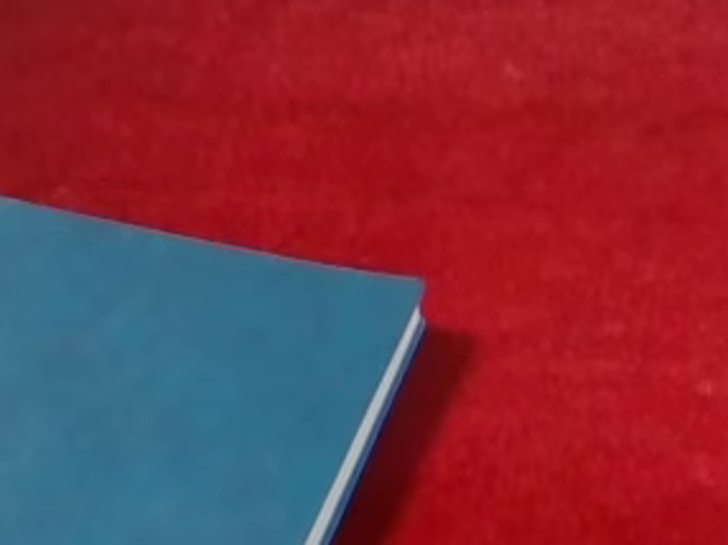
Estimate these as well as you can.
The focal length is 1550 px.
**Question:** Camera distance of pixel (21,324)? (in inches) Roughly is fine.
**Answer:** It's 19 in away.

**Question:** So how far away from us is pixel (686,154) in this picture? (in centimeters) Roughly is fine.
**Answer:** It's roughly 53 cm from the lens.

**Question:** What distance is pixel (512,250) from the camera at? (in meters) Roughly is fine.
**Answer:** Approximately 0.50 m.

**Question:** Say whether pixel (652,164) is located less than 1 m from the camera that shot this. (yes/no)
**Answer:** Yes

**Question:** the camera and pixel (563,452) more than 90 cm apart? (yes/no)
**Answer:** No

